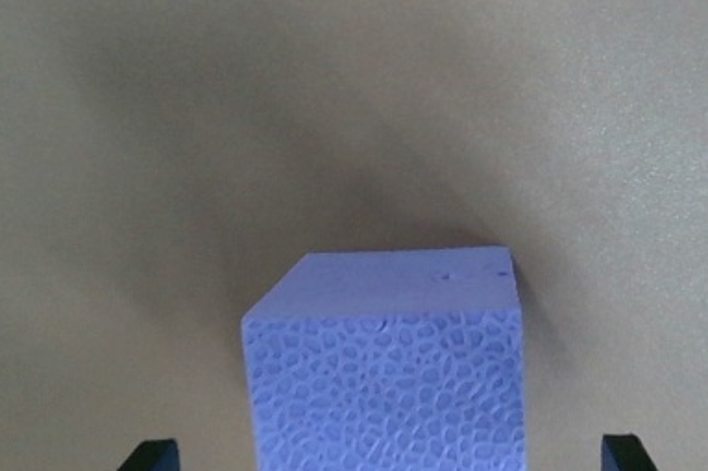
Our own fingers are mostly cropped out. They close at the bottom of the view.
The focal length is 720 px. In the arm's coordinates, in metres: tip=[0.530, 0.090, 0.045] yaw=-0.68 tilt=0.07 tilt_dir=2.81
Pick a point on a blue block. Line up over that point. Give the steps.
Blue block: pixel (383, 353)
Spot straight below the gripper: (391, 449)
Offset right in the image ≈ 0.000 m
Offset up in the image ≈ 0.026 m
Image right, in the arm's axes = (cos(yaw), sin(yaw)) = (cos(-0.68), sin(-0.68)) = (0.778, -0.629)
Image up, in the arm's axes = (-sin(yaw), cos(yaw)) = (0.629, 0.778)
Move = offset right * image right + offset up * image up = 0.000 * (0.778, -0.629) + 0.026 * (0.629, 0.778) = (0.016, 0.020) m
New position = tip + move = (0.530, 0.090) + (0.016, 0.020) = (0.546, 0.110) m
Length of the move = sqrt(0.016^2 + 0.020^2) = 0.026 m
Lined up before the move (within 0.02 m)? 0.026 >= 0.02, so no
